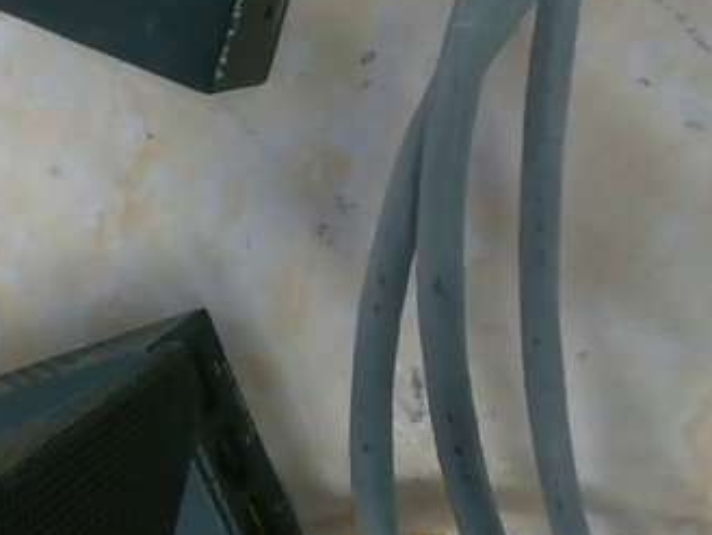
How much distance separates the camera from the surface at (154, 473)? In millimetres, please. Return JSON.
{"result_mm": 133}
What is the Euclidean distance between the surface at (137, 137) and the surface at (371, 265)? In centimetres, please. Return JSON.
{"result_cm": 5.5}
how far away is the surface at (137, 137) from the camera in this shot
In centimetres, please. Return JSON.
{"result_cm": 19.1}
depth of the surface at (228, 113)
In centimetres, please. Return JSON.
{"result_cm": 18.4}
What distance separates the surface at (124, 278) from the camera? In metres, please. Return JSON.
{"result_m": 0.201}
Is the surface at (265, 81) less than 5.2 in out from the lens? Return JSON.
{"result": false}
